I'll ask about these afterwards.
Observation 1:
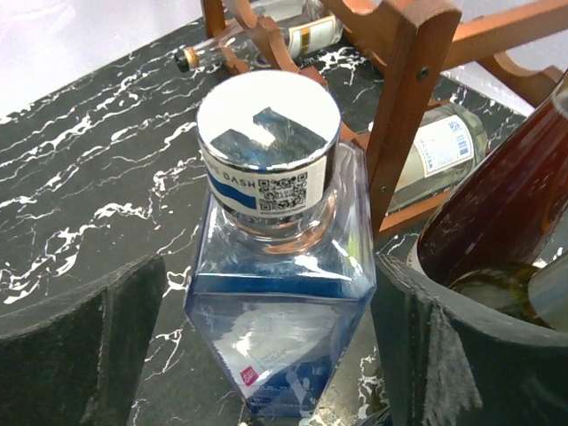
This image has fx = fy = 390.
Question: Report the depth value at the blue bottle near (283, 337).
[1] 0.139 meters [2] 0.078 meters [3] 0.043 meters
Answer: [1] 0.139 meters

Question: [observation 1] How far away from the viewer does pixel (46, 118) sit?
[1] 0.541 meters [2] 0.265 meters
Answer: [1] 0.541 meters

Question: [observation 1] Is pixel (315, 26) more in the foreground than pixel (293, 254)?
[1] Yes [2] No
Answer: [2] No

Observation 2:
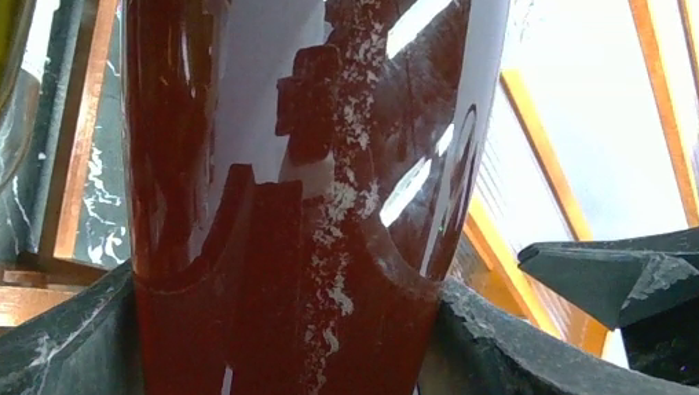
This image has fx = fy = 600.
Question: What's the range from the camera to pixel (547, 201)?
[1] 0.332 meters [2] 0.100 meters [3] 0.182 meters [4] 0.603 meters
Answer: [4] 0.603 meters

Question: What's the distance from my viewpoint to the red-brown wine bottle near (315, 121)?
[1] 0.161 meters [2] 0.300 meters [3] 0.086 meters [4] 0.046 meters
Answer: [3] 0.086 meters

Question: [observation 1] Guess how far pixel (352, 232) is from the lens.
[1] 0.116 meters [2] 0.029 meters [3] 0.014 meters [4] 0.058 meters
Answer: [1] 0.116 meters

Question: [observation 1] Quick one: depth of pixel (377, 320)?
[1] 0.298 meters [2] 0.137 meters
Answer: [2] 0.137 meters

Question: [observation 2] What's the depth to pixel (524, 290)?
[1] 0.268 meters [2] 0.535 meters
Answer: [2] 0.535 meters

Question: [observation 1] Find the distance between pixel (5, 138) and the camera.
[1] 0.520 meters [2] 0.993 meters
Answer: [1] 0.520 meters

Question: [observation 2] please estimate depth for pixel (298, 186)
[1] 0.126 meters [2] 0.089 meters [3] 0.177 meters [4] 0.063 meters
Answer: [2] 0.089 meters

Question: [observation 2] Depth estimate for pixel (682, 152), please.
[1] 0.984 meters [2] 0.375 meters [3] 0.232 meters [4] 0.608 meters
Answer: [2] 0.375 meters

